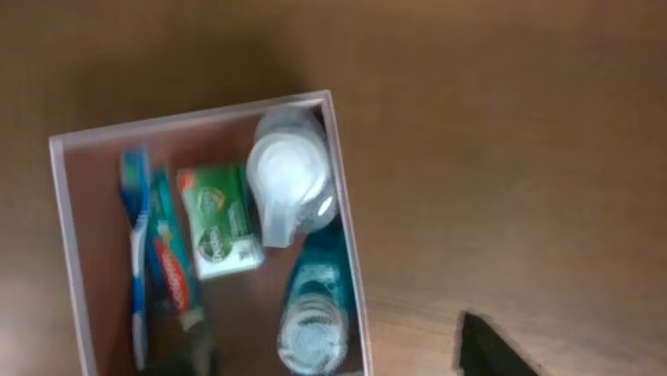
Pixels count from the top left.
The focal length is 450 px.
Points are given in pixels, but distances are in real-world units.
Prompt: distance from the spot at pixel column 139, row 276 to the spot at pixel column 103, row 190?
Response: about 7.8 centimetres

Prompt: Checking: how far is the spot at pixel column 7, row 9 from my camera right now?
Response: about 38.3 centimetres

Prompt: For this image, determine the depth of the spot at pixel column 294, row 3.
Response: about 38.1 centimetres

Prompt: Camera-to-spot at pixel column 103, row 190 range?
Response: about 34.9 centimetres

